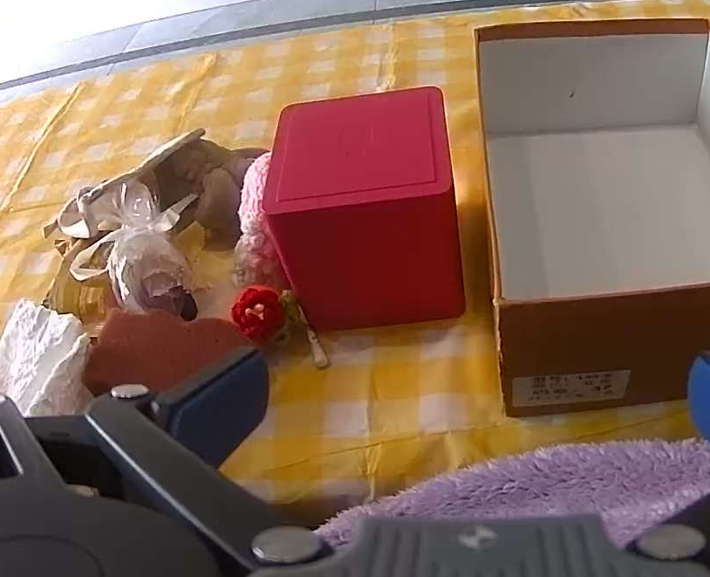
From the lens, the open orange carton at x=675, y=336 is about 32 centimeters away.
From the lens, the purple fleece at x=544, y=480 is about 30 centimeters away.
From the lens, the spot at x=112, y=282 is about 47 centimeters away.
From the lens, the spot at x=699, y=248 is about 45 centimeters away.
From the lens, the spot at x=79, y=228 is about 54 centimeters away.
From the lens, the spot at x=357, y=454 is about 41 centimeters away.
